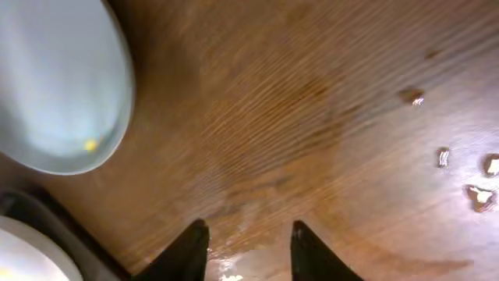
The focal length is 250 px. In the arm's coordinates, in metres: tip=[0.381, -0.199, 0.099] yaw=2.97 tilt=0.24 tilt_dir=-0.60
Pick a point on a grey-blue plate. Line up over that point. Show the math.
Grey-blue plate: at (54, 78)
Spot straight below the gripper: (277, 143)
Error right in the picture ≈ -0.198 m
Error up in the picture ≈ 0.042 m
Picture right, in the arm's axes = (cos(yaw), sin(yaw)) = (cos(2.97), sin(2.97)) = (-0.985, 0.171)
Picture up, in the arm's axes = (-sin(yaw), cos(yaw)) = (-0.171, -0.985)
Move = error right * picture right + error up * picture up = -0.198 * (-0.985, 0.171) + 0.042 * (-0.171, -0.985) = (0.188, -0.075) m
Goal = tip + move = (0.381, -0.199) + (0.188, -0.075) = (0.569, -0.274) m
Distance to move = sqrt(0.188^2 + (-0.075)^2) = 0.202 m
Already lined up (within 0.02 m)? 0.202 >= 0.02, so no
